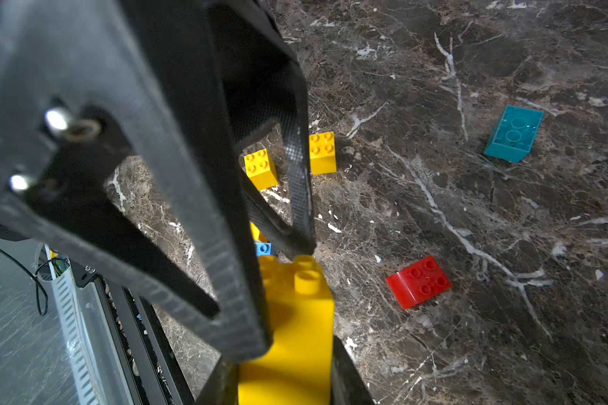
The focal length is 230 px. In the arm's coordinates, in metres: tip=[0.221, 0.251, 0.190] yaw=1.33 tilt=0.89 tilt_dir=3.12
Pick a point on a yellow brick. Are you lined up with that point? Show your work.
Yellow brick: pixel (296, 326)
Where the gripper would land, going straight down: (281, 348)
Error right in the picture ≈ 0.010 m
Error up in the picture ≈ 0.008 m
Picture right, in the arm's axes = (cos(yaw), sin(yaw)) = (cos(1.33), sin(1.33)) = (0.238, 0.971)
Picture up, in the arm's axes = (-sin(yaw), cos(yaw)) = (-0.971, 0.238)
Move = error right · picture right + error up · picture up = 0.010 · (0.238, 0.971) + 0.008 · (-0.971, 0.238) = (-0.005, 0.012) m
New position = tip + move = (0.221, 0.251) + (-0.005, 0.012) = (0.216, 0.263) m
Distance to move = √((-0.005)² + 0.012²) = 0.013 m
Lined up (within 0.02 m)? 0.013 < 0.02, so yes
